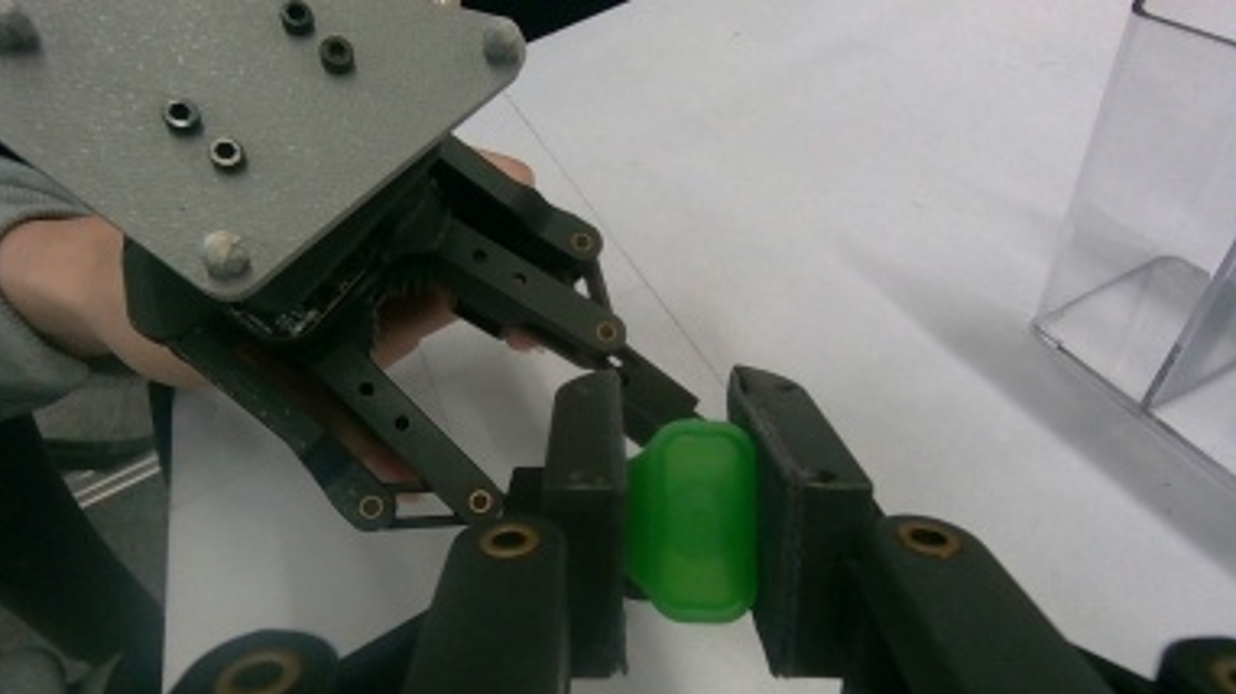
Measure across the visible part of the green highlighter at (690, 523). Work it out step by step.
True size: about 2.5 cm
Edge pixels: (690, 423), (690, 621)
Size in pixels = 621 - 423 = 198 px
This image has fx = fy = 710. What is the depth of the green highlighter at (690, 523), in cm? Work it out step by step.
Distance = focal length * true size / size in pixels = 710 * 2.5 / 198 = 9.0 cm
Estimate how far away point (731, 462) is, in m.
0.089
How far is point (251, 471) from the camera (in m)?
0.264
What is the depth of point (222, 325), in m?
0.143
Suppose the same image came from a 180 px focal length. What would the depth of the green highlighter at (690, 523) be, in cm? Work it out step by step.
Distance = focal length * true size / size in pixels = 180 * 2.5 / 198 = 2.3 cm
